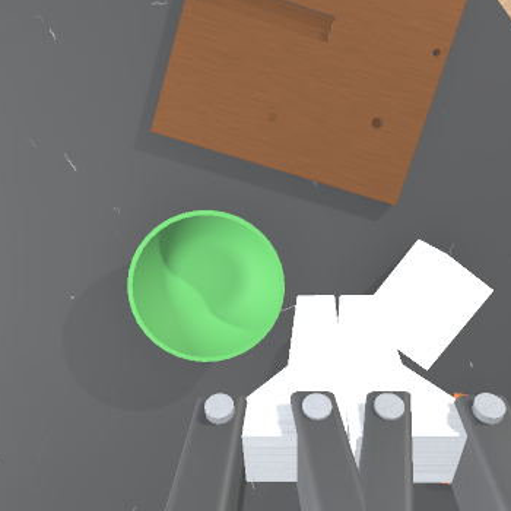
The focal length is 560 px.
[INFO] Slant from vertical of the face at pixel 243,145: 90 degrees
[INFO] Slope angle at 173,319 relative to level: 47 degrees
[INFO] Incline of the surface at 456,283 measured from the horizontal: 0 degrees
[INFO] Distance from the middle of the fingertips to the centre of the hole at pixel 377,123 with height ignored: 8.5 cm
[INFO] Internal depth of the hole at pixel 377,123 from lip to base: 0.6 cm
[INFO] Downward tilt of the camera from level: 78 degrees
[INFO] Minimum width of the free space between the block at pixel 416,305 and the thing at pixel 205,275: 5.9 cm
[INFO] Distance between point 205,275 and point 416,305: 13.7 cm
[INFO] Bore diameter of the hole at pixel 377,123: 0.7 cm
